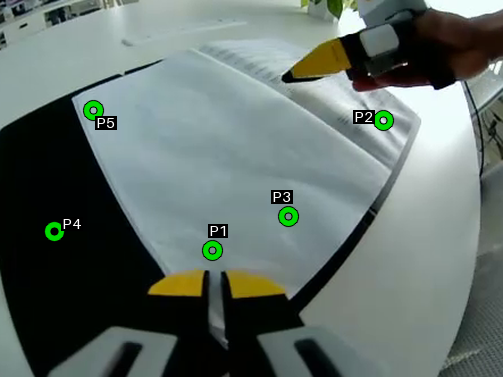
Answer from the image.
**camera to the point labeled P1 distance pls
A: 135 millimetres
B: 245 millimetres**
A

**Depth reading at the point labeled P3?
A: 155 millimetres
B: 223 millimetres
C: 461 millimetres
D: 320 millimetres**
A

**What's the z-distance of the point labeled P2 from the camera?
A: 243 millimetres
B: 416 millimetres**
A

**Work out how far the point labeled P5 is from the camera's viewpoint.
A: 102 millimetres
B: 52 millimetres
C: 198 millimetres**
C

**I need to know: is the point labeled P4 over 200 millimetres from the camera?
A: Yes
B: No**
B

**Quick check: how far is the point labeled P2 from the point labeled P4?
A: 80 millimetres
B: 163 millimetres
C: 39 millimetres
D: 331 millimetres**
D

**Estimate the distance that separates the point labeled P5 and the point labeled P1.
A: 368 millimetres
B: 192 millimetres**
B

